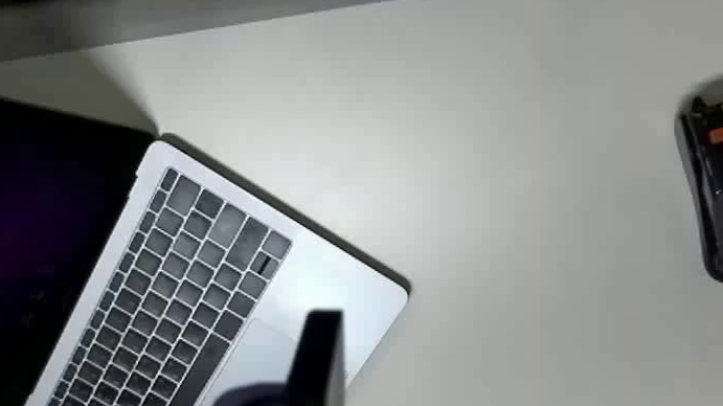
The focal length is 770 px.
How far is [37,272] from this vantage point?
1.907 ft

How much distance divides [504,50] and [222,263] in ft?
0.841

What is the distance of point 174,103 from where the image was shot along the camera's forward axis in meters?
0.559

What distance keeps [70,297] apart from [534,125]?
0.379m

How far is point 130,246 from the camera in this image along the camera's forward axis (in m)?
0.588

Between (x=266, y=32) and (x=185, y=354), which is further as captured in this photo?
(x=185, y=354)

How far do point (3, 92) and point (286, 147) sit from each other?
207 mm

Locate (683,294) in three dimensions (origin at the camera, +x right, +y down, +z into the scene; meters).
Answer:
(0.236, 0.067, 0.545)

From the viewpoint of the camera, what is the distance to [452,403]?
59.7 centimetres

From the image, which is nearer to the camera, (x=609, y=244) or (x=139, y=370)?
(x=609, y=244)

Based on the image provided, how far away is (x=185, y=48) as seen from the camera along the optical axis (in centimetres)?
54.8

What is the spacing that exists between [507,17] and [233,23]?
186 millimetres

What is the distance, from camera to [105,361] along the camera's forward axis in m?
0.622

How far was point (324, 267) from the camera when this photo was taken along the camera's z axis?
0.571 metres

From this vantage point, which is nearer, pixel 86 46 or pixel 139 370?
pixel 86 46

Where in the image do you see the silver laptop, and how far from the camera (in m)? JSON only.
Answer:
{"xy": [175, 280], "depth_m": 0.591}

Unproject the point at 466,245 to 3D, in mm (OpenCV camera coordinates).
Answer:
(77, 31, 558)

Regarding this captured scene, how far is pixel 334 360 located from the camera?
133 mm
